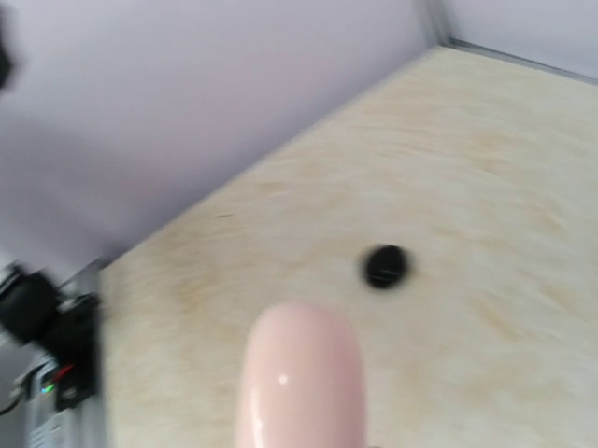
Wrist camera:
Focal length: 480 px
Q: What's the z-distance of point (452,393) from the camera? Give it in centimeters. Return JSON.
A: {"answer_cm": 34.2}
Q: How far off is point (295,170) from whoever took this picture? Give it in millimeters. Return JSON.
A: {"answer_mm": 704}
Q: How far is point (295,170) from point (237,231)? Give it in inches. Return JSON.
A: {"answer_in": 5.1}
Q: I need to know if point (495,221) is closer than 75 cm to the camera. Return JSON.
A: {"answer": true}
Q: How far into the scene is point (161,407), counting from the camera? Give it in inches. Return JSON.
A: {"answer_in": 18.5}
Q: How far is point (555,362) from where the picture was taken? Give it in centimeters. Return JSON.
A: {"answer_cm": 31.9}
